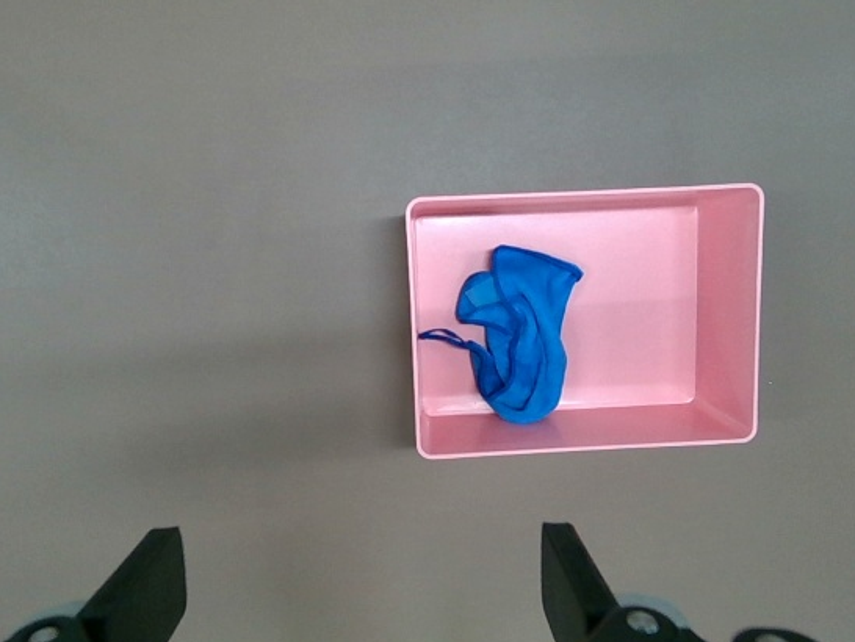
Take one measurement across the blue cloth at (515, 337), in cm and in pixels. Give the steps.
Real span ≈ 16.3 cm
Opposite edges: (476, 384), (577, 266)
Apparent span = sqrt((577 - 476)^2 + (384 - 266)^2) = 155 px
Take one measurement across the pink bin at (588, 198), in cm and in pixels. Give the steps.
Real span ≈ 33.9 cm
Opposite edges: (411, 329), (759, 314)
Apparent span = sqrt((759 - 411)^2 + (329 - 314)^2) = 348 px
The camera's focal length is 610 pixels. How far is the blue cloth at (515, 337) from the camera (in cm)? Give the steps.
Depth = focal length * real span / apparent span = 610 * 16.3 / 155 = 64.1 cm
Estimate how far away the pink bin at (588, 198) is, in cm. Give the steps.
Depth = focal length * real span / apparent span = 610 * 33.9 / 348 = 59.4 cm
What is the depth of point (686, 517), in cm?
68.2
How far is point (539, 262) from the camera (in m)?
0.63
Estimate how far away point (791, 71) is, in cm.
61.9
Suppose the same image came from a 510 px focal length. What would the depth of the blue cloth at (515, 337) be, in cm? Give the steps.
Depth = focal length * real span / apparent span = 510 * 16.3 / 155 = 53.6 cm
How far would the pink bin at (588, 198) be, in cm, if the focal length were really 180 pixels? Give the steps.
Depth = focal length * real span / apparent span = 180 * 33.9 / 348 = 17.5 cm
